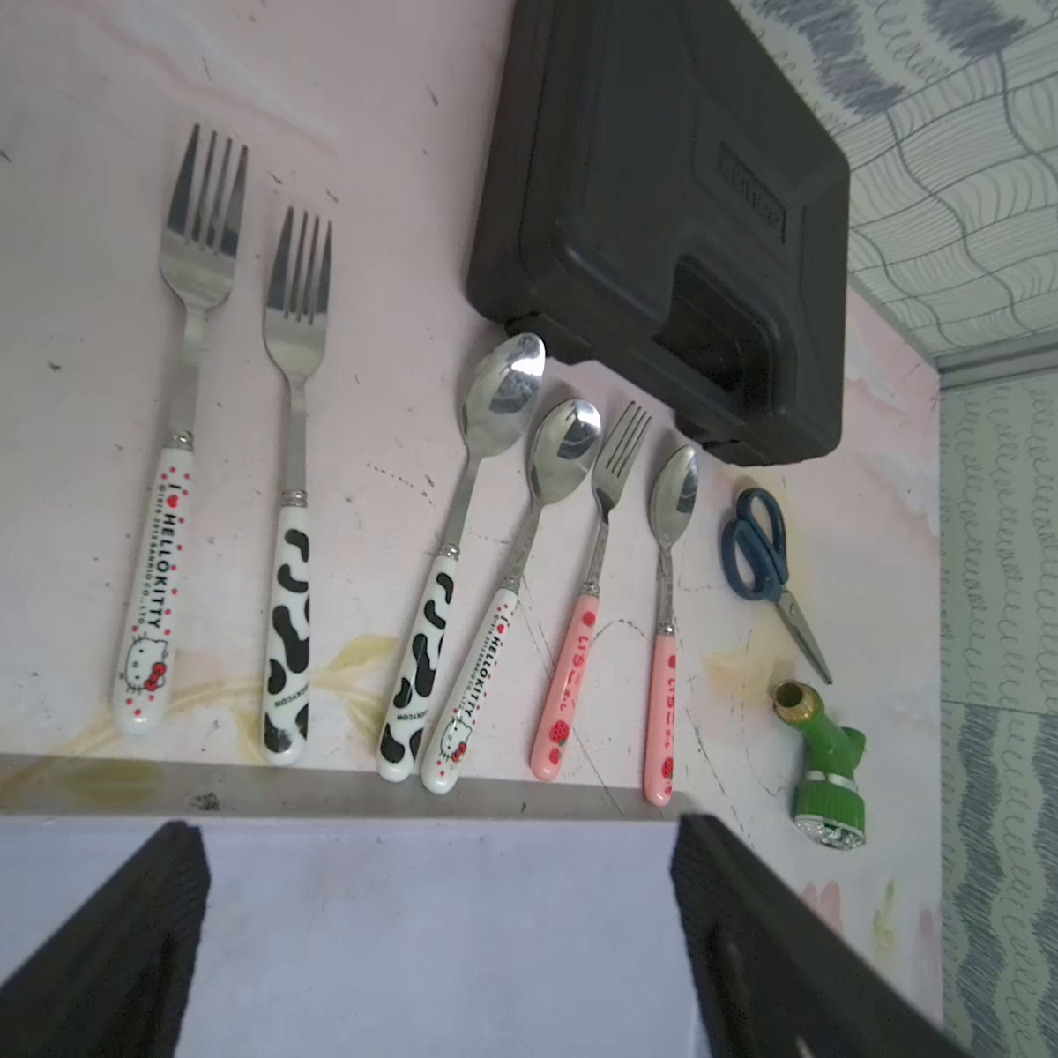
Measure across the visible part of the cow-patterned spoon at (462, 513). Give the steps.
Physical size ≈ 17.9 cm
Edges: (378, 767), (523, 333)
Size in the image = √((523 - 378)² + (767 - 333)²) = 458 px
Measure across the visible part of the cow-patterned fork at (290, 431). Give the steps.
Physical size ≈ 19.0 cm
Edges: (274, 763), (301, 215)
Size in the image = √((301 - 274)² + (763 - 215)²) = 549 px
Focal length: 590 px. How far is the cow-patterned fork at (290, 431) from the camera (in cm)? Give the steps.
Distance = focal length · physical size / size in the image = 590 · 19.0 / 549 = 20.4 cm
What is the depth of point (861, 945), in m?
0.430
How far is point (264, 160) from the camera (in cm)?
22.4
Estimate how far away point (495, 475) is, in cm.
27.5
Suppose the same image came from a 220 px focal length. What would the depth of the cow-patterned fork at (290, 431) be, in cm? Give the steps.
Distance = focal length · physical size / size in the image = 220 · 19.0 / 549 = 7.6 cm
